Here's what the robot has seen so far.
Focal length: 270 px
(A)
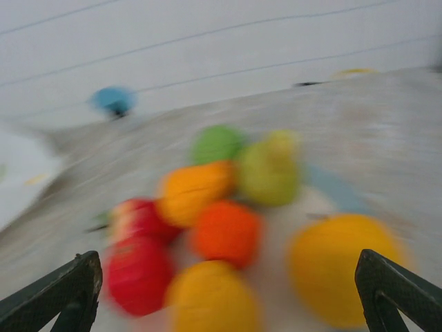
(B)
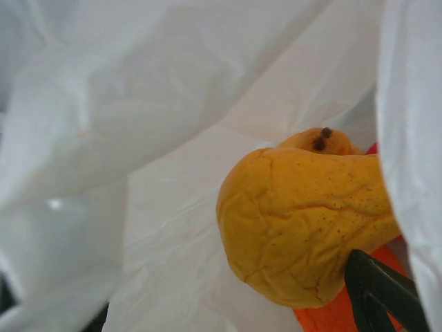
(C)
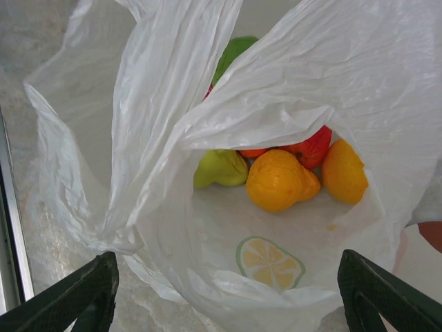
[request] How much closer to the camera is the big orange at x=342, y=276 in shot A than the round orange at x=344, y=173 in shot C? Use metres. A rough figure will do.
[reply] 0.12
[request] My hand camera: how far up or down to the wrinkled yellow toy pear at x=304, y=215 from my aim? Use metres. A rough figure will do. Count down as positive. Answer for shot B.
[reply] -0.02
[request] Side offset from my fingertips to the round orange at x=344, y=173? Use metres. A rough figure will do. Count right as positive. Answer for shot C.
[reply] 0.12
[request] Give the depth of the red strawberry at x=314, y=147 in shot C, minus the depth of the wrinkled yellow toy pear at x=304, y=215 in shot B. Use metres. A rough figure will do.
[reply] 0.20
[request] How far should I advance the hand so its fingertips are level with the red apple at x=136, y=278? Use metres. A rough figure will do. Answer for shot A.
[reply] 0.08
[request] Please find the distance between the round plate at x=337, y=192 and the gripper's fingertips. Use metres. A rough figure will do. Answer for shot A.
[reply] 0.23
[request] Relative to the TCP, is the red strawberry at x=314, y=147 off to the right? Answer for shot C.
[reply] yes
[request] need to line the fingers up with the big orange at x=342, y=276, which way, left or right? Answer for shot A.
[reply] right
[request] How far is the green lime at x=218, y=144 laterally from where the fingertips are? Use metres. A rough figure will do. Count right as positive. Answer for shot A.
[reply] -0.01
